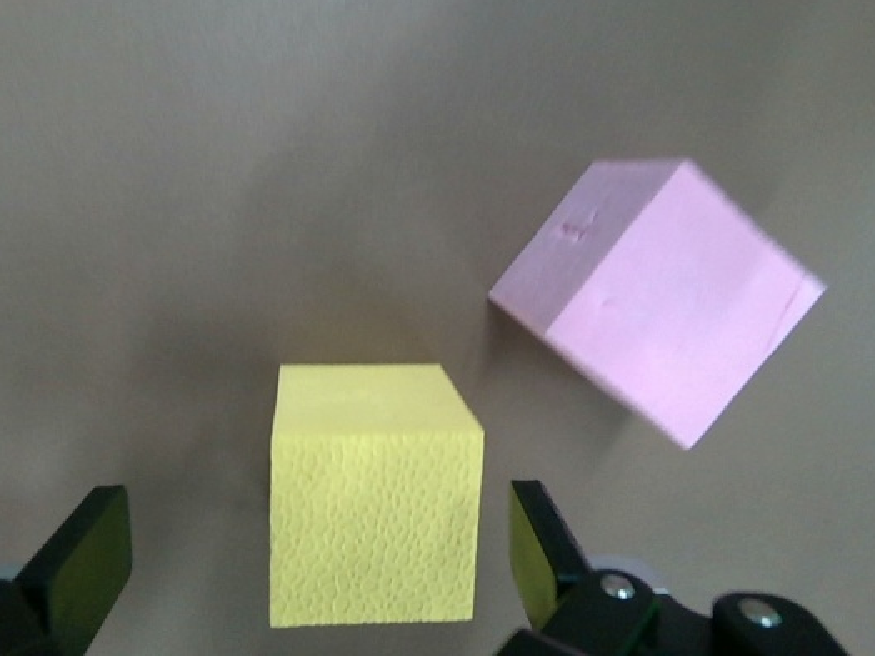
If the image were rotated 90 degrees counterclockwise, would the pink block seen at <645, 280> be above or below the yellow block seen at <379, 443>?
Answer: above
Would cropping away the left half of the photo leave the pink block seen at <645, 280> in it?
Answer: yes
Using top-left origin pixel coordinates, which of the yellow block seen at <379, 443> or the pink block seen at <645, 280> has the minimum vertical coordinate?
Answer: the pink block
